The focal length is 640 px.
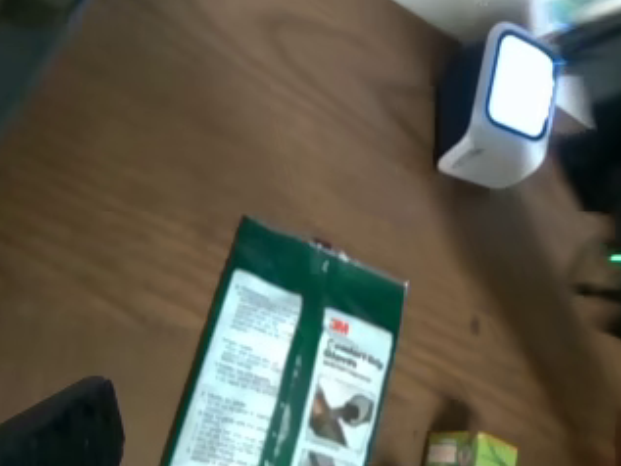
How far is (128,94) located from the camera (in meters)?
0.436

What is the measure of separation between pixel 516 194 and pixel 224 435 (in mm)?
352

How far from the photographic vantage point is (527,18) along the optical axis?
1.847 ft

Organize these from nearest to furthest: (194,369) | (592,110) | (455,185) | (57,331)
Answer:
(592,110)
(57,331)
(194,369)
(455,185)

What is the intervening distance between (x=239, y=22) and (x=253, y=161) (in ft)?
0.376

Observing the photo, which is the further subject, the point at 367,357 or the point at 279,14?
the point at 279,14

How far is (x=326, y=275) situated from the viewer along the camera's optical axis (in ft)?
1.531

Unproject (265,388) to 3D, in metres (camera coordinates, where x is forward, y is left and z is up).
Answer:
(0.415, 0.027, -0.097)

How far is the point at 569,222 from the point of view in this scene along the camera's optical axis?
62.2cm

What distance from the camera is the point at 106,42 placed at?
17.24 inches

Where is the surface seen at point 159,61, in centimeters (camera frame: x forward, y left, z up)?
(45.3, 10.3, 11.9)

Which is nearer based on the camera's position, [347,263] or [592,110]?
[592,110]

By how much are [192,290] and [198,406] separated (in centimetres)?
7.1

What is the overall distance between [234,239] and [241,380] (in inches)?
3.68

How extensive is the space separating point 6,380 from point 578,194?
335mm

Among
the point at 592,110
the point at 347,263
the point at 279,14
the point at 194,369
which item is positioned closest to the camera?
the point at 592,110

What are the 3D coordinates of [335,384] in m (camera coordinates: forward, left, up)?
(0.438, -0.019, -0.102)

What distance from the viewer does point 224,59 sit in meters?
0.478

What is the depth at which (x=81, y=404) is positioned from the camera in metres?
0.092

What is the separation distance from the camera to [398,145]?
53.8 centimetres

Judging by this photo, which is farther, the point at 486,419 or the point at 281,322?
the point at 486,419

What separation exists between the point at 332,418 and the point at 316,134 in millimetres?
211

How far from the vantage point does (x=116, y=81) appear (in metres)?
0.434
